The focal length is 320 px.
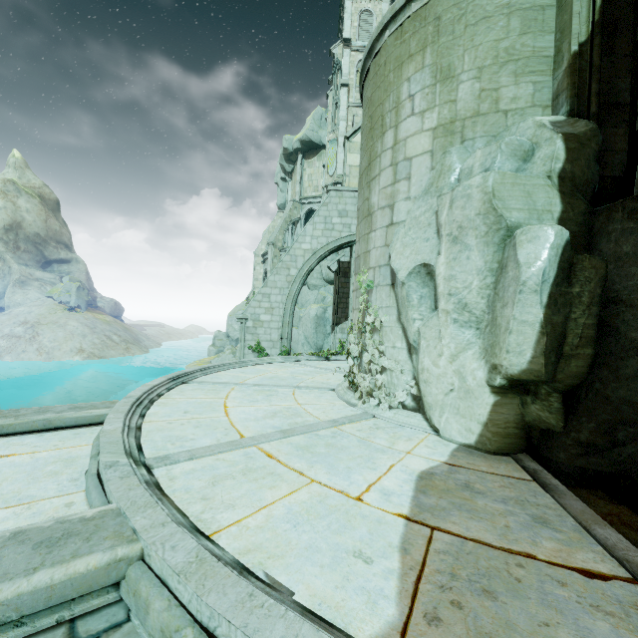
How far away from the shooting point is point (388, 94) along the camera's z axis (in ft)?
20.8

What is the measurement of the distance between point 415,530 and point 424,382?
2634mm

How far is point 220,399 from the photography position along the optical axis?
21.3 feet

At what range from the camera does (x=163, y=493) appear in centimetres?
292

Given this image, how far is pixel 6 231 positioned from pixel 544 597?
7205cm

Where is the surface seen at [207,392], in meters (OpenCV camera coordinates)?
(-2.44, 1.61, 7.01)

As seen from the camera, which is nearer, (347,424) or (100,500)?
(100,500)

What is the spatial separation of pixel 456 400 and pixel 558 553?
7.53 feet

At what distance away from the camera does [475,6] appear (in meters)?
5.20

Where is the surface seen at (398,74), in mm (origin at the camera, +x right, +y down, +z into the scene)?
(1523, -4702, 6129)

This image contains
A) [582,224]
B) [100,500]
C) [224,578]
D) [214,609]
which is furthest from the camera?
[582,224]

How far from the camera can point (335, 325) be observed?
18.1 metres

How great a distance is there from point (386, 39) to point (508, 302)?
614cm

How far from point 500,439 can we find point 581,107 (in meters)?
4.72

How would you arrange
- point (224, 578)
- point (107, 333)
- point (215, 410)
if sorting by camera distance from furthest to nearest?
point (107, 333) > point (215, 410) > point (224, 578)

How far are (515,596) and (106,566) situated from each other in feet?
8.51

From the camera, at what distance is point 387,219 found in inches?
245

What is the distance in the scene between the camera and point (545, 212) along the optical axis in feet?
13.2

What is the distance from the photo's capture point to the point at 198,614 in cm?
170

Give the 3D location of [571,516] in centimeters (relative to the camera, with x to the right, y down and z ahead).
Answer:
(233, 183, 295)

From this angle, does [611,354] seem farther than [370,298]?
No

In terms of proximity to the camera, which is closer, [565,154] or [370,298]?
[565,154]

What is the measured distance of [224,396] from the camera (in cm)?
674
